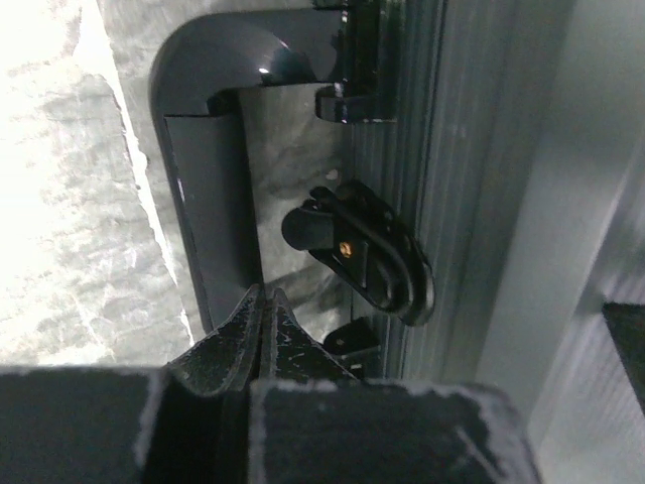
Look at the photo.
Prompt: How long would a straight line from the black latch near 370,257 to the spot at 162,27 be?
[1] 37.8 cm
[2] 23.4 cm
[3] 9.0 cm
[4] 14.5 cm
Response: 3

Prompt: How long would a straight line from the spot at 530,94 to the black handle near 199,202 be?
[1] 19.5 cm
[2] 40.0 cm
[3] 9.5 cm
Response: 3

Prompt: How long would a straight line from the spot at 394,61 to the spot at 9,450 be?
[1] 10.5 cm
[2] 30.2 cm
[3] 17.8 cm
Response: 1

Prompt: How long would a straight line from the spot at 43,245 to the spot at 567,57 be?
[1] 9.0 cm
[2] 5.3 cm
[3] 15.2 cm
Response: 3

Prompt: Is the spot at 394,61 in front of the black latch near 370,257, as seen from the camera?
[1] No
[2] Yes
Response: 2

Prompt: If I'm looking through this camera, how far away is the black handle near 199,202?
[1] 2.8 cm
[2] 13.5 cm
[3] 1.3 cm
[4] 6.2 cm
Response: 2

